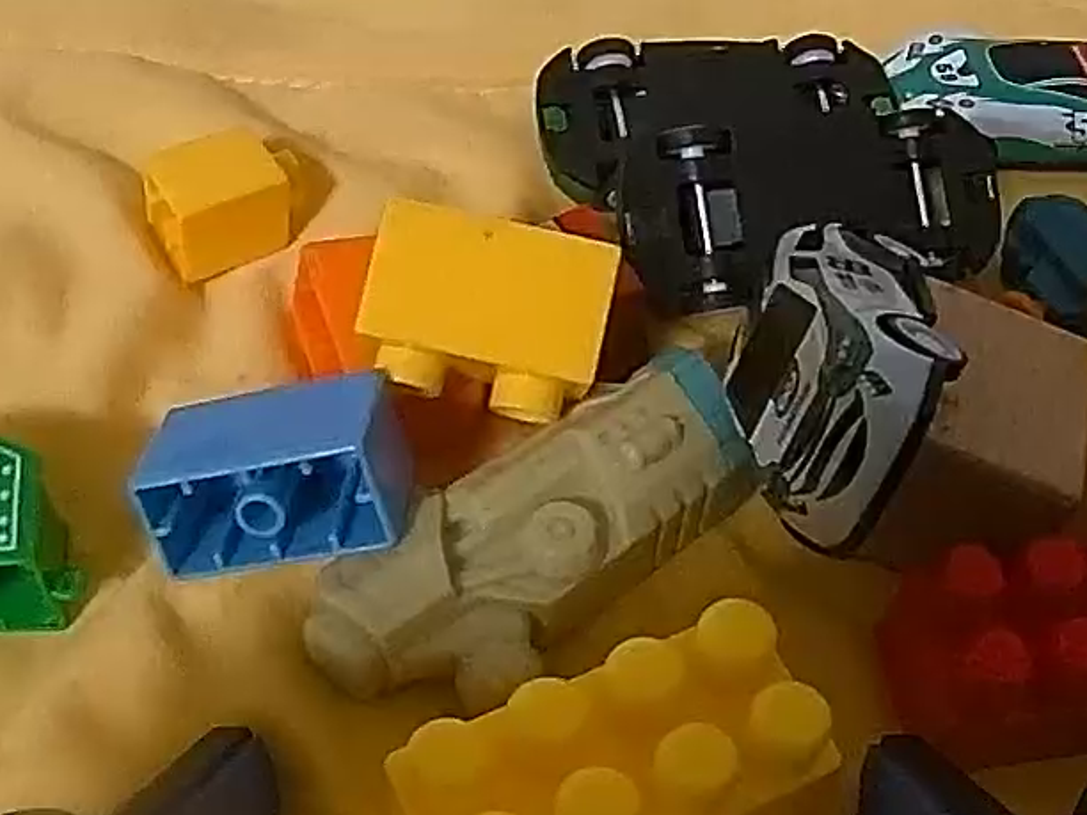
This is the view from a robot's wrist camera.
Prompt: Listing them left to right as the camera sees them, which should I name first, the blue brick at (269,473) or the beige toy vehicle?
(a) the blue brick (b) the beige toy vehicle
Response: a

Prompt: With x set to the yellow studded brick at (615,783)'s center column, would img[:, :x] contain the blue brick at (269,473)'s center?
(a) yes (b) no
Response: a

